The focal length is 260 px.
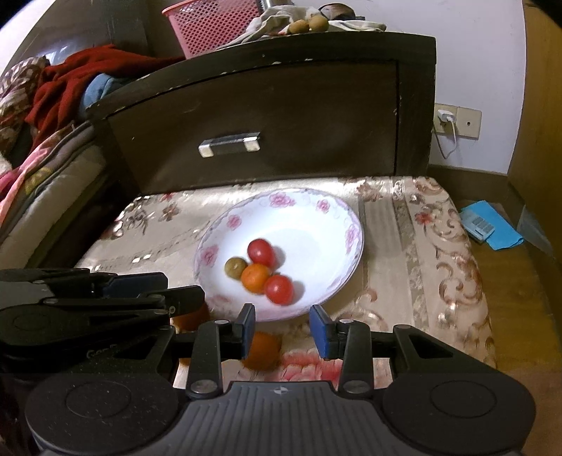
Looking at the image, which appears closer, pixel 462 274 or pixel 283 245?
pixel 462 274

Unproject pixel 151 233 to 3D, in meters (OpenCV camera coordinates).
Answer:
(-0.207, -0.023, 0.375)

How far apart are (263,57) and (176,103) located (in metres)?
0.141

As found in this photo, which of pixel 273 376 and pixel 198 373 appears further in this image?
pixel 273 376

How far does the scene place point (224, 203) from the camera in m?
0.375

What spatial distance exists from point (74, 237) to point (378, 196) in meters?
0.499

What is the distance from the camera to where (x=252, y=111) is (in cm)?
30.0

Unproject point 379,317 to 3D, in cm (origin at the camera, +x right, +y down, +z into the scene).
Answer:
(8.7, 6.3, 21.6)

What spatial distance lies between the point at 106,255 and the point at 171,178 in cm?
17.2

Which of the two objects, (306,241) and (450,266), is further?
(306,241)

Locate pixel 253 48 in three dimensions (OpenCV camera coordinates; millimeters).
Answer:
(-33, -229, 233)

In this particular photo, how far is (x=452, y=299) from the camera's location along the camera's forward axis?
20.5 centimetres

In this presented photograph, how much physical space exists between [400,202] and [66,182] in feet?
1.739

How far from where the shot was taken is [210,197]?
39.1 centimetres

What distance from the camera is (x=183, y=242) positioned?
345 millimetres

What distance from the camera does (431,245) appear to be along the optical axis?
0.826 feet

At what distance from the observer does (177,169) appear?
0.390m

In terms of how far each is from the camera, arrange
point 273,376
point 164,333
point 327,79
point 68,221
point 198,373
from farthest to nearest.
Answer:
point 68,221, point 327,79, point 273,376, point 164,333, point 198,373

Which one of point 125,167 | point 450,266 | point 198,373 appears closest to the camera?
point 198,373

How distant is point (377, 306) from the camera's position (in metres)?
0.225

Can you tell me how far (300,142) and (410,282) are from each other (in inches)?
8.61

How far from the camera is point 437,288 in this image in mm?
218

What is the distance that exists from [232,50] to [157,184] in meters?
0.273
